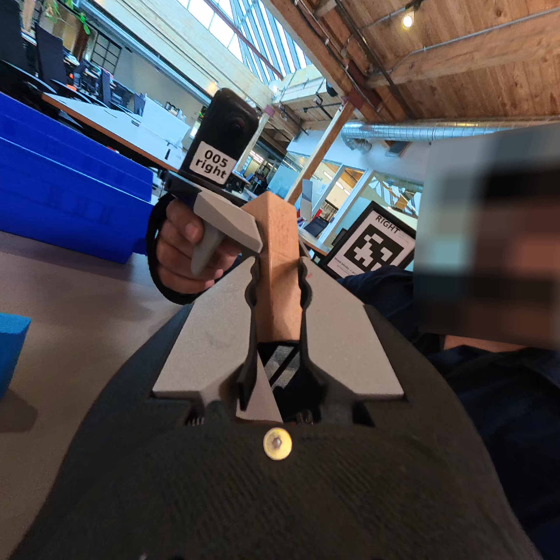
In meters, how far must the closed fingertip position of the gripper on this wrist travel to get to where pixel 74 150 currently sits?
0.46

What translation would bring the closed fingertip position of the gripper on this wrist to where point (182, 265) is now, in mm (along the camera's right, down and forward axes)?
(-89, 1, 62)

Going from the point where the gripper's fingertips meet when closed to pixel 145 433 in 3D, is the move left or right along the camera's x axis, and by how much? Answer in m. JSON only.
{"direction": "left", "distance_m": 0.031}

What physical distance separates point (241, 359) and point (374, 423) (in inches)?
1.55

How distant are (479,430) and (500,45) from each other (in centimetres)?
366.1

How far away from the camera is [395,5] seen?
2.70m

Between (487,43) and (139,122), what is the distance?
3.83 m

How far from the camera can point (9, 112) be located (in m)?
0.34

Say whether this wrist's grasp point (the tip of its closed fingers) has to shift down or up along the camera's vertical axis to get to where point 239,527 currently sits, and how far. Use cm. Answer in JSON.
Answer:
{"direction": "down", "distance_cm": 5.6}

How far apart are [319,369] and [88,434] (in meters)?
0.06

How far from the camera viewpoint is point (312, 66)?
4.68 meters

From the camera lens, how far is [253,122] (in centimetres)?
22.4

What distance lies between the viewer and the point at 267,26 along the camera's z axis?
15.400ft

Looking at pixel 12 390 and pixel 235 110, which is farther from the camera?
pixel 235 110

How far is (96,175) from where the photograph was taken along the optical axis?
41.0 centimetres

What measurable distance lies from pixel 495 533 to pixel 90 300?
1.051ft

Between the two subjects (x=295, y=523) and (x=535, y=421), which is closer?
(x=295, y=523)

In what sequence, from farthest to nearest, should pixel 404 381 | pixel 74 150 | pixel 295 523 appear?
pixel 74 150, pixel 404 381, pixel 295 523

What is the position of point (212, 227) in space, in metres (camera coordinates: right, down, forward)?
(-0.047, -0.036, 0.163)

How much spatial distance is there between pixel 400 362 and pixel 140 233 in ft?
1.11

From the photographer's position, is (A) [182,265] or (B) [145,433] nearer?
(B) [145,433]

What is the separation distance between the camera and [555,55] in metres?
2.16

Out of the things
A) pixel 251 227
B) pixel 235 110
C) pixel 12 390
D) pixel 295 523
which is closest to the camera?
pixel 295 523

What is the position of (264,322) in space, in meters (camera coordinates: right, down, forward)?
(-0.008, 0.023, 0.129)

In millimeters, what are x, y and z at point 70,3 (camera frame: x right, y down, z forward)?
(-4065, -5359, 4551)

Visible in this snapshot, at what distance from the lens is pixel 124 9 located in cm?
474.5

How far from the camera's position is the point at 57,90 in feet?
5.73
